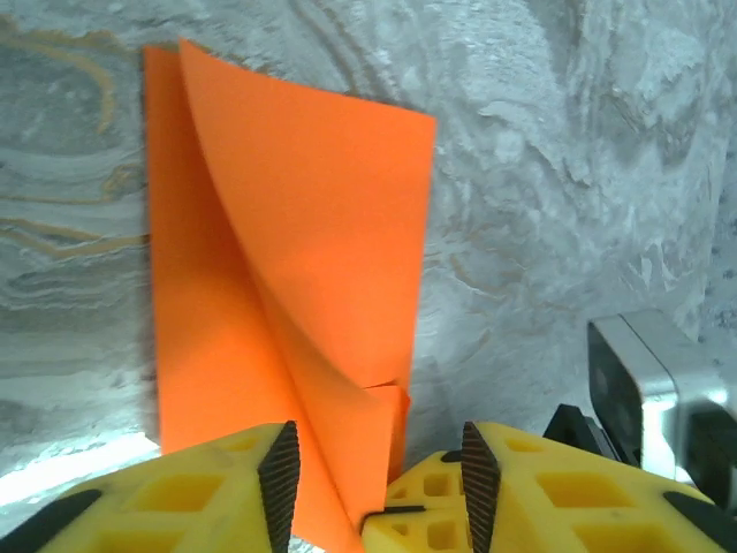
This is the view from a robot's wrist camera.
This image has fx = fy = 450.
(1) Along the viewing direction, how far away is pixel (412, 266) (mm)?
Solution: The camera is separated from pixel (412, 266) by 170 mm.
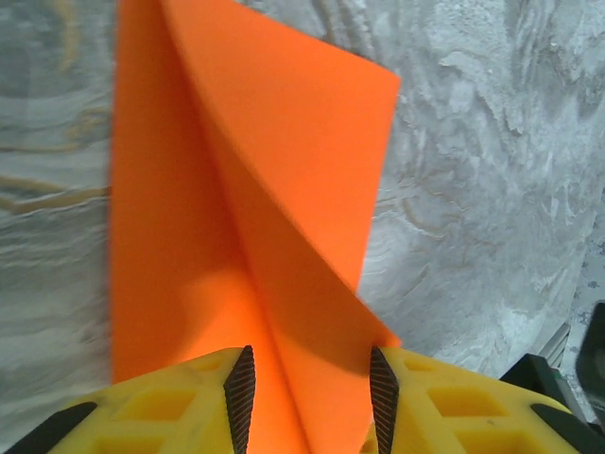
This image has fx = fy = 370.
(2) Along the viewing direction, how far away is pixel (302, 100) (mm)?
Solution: The camera is separated from pixel (302, 100) by 111 mm.
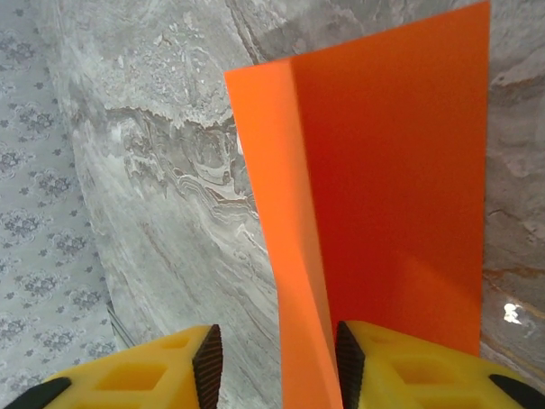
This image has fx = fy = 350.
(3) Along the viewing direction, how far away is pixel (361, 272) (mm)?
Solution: The camera is separated from pixel (361, 272) by 104 mm.
